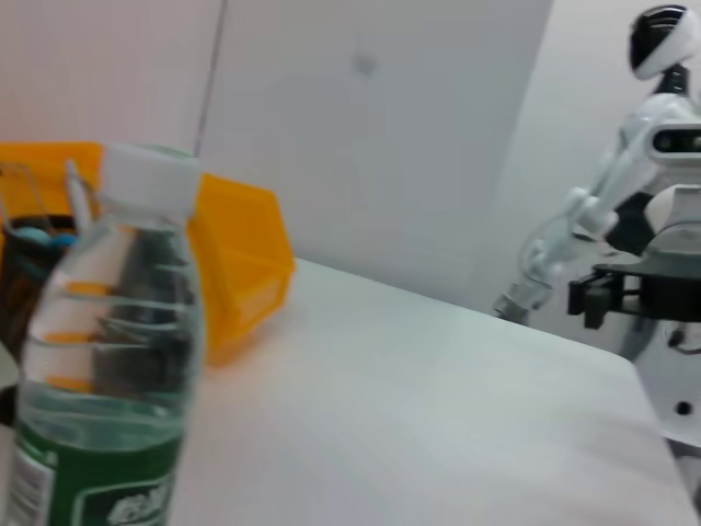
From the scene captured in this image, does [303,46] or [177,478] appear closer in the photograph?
[177,478]

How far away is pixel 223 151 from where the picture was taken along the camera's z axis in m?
0.89

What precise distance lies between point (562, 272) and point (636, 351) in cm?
33.6

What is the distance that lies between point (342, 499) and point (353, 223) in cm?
54.2

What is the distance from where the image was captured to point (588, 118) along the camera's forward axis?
7.606 ft

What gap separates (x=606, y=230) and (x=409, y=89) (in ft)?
3.96

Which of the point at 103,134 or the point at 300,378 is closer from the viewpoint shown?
the point at 300,378

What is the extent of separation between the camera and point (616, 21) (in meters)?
2.23

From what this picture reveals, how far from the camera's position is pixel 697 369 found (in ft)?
6.27

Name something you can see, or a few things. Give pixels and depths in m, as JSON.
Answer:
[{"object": "bottle", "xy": [102, 363], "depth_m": 0.217}]

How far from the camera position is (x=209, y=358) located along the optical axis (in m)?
0.50

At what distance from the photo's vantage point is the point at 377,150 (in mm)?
852

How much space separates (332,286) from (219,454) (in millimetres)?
399

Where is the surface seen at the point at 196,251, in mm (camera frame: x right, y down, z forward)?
(-98, -10, 449)

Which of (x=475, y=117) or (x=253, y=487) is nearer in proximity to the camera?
(x=253, y=487)

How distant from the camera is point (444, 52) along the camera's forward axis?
812mm

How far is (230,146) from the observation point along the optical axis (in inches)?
34.93

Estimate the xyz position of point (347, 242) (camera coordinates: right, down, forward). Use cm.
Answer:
(0.6, -3.1, 88.4)
